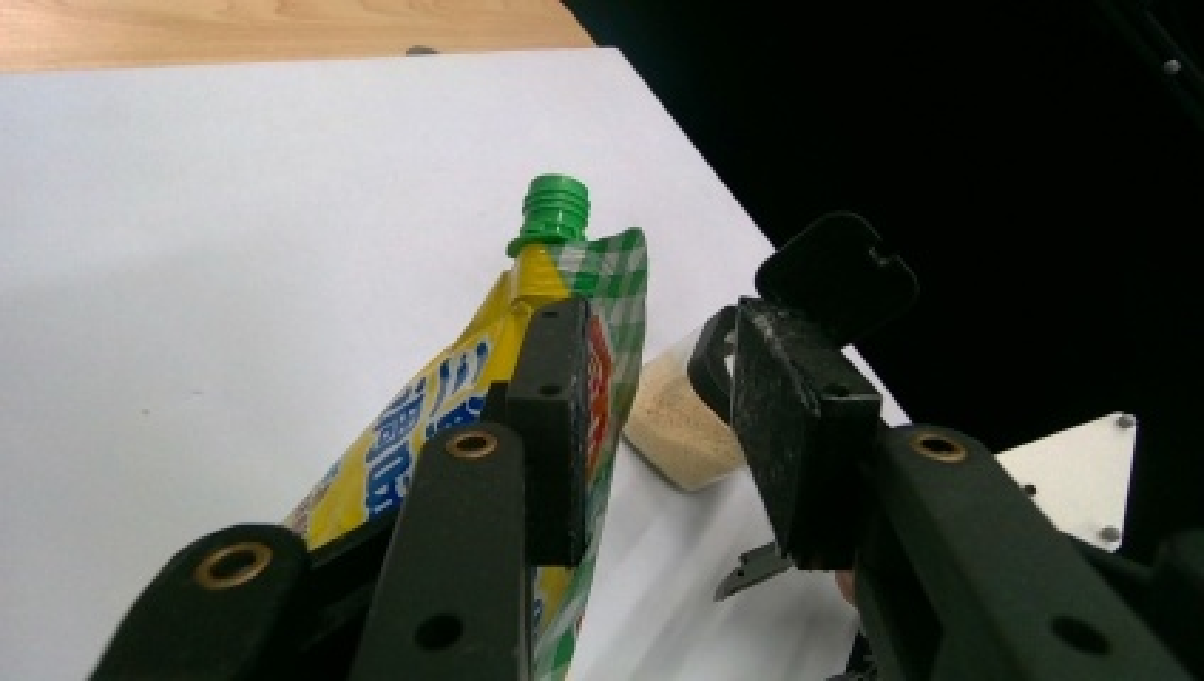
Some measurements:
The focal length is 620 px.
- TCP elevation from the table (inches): 7.8
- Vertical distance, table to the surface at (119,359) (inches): 0.0
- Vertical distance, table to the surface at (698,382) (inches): 2.8
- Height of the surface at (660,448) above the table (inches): 0.8
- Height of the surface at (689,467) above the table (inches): 1.0
